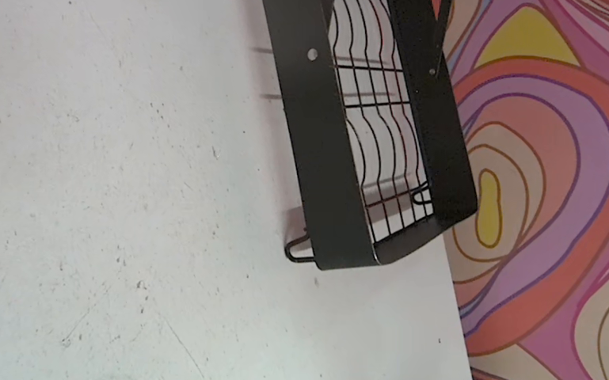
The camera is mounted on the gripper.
- If I'm looking through this camera, how far away is the point at (458, 1), in cm?
- 76.1 cm
- I'd like the distance from the camera to the point at (557, 235). Report lengths in cm.
- 72.4 cm
- What is the distance between the camera and the point at (302, 82), in cm?
- 40.8 cm
- Of the two, the point at (357, 237) and the point at (43, 100), which is closest to the camera?
- the point at (43, 100)
- which one closer to camera, the point at (566, 47) or the point at (40, 108)?
- the point at (40, 108)
- How far apart are the point at (302, 82) and the point at (43, 100) in real space, point to point, in cm?
- 20.1 cm
- What's the 3D distance the point at (357, 237) to the point at (557, 235), in cm?
- 41.5 cm
